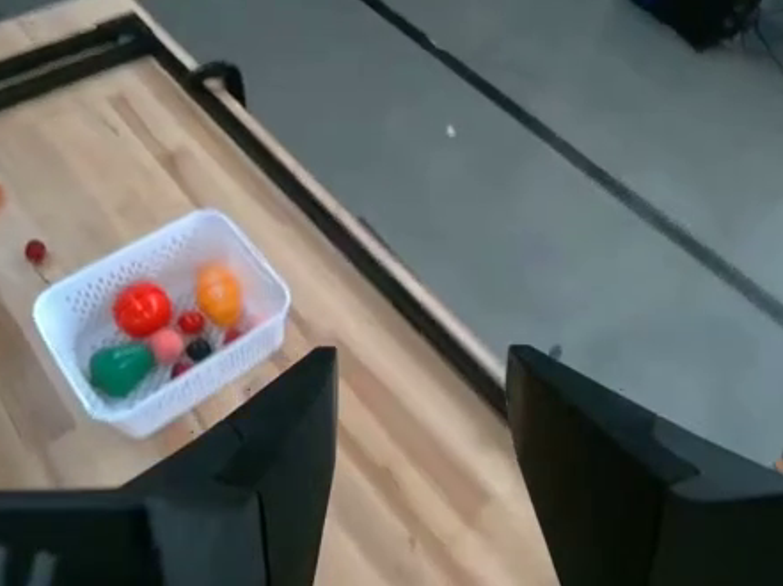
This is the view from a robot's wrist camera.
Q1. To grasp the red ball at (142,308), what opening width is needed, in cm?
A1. about 5.3 cm

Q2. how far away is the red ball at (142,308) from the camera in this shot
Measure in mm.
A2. about 554 mm

